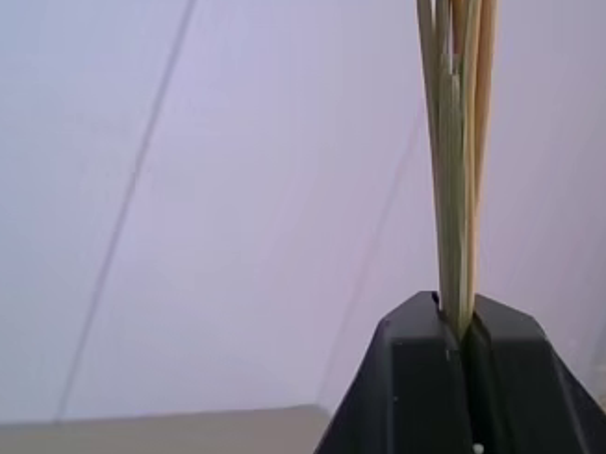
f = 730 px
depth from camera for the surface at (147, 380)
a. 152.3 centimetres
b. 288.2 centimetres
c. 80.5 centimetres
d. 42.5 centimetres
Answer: c.
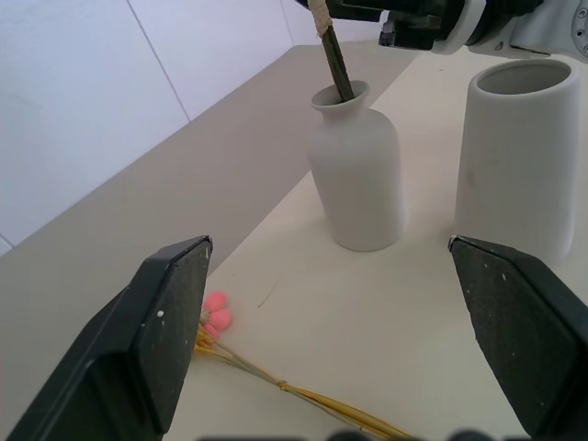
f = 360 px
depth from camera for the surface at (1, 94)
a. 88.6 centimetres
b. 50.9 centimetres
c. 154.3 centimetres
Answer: b.
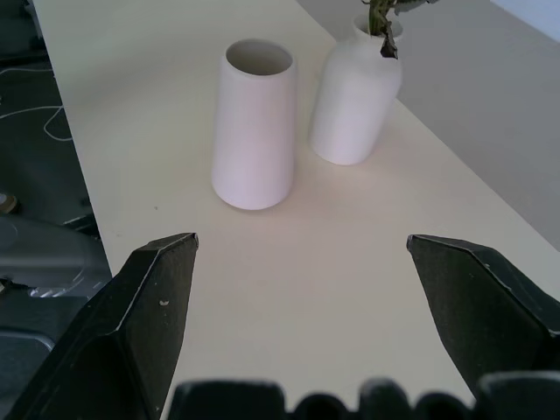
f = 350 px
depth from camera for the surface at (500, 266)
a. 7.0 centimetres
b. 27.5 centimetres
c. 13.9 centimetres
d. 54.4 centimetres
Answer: a.
